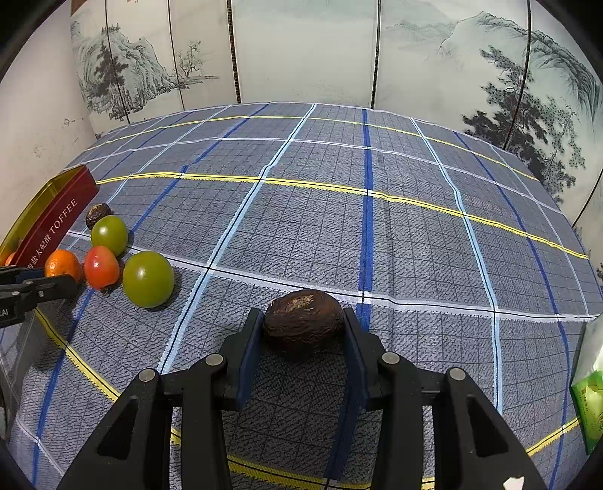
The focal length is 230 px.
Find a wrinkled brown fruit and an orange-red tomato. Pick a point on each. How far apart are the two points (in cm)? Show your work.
Wrinkled brown fruit: pixel (302, 320), depth ≈ 10.1 cm
Orange-red tomato: pixel (101, 267), depth ≈ 12.5 cm
Offset in the image plane ≈ 14.9 cm
Depth offset = 12.5 − 10.1 = 2.4 cm
Total distance = √(offset in the image plane² + depth offset²) = √(14.9² + 2.4²) = 15.1 cm
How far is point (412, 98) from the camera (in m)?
0.569
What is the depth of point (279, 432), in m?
0.089
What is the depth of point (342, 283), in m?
0.144
